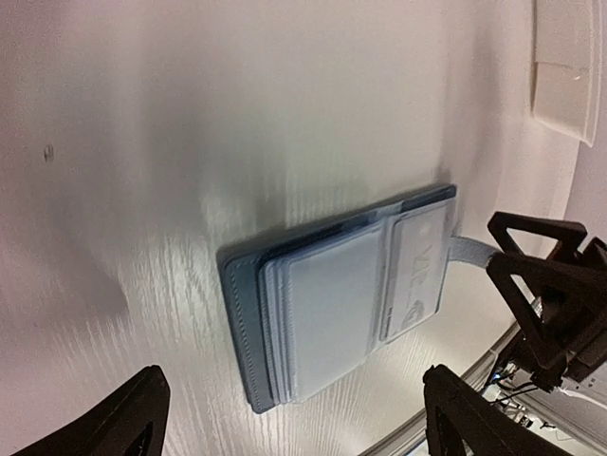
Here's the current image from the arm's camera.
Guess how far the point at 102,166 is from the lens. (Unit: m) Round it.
0.09 m, roughly.

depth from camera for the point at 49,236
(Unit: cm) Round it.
Close to 9 cm.

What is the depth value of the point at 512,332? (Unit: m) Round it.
0.49 m.

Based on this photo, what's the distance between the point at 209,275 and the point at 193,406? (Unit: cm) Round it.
About 8 cm.

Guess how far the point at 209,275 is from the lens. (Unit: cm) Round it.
Close to 12 cm.

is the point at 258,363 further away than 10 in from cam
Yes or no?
No.

